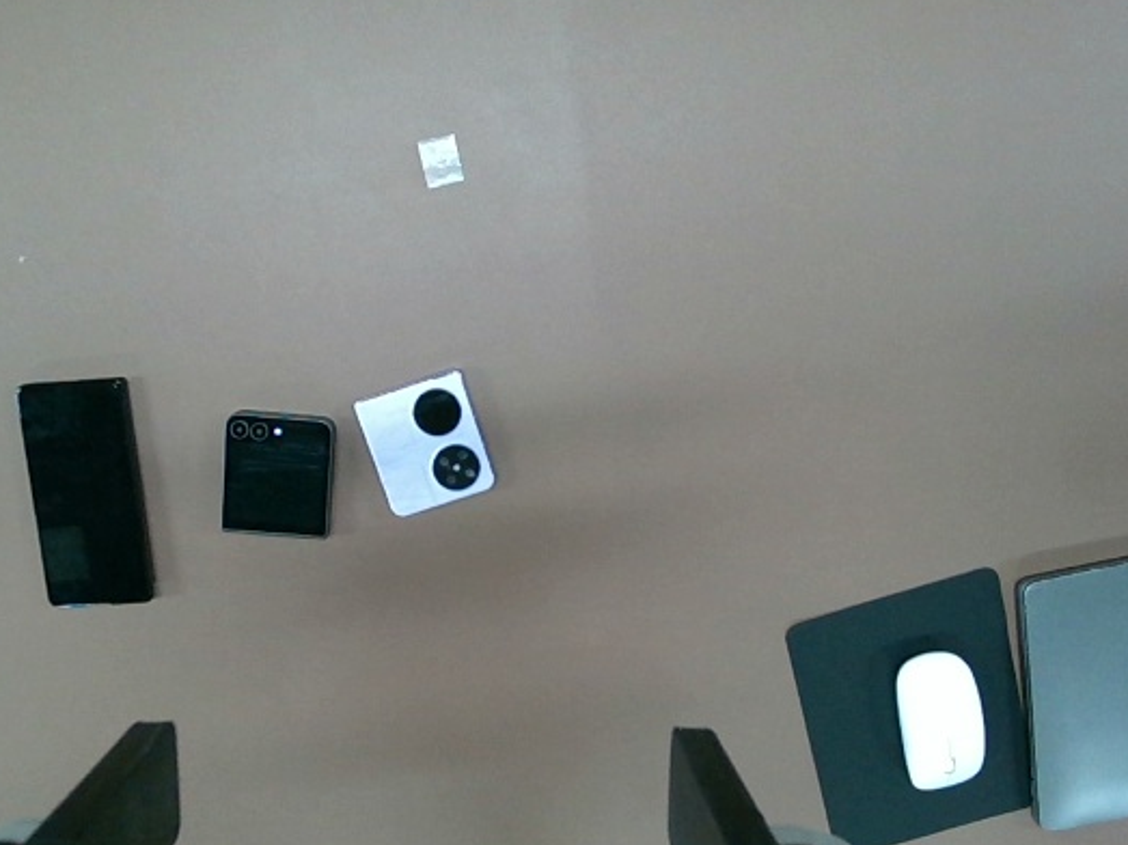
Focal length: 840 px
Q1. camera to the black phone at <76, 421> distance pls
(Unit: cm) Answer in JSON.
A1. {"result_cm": 55.2}

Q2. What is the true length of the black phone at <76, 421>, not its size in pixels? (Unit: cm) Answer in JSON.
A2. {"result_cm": 15.3}

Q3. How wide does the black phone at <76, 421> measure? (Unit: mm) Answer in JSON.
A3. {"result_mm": 73}

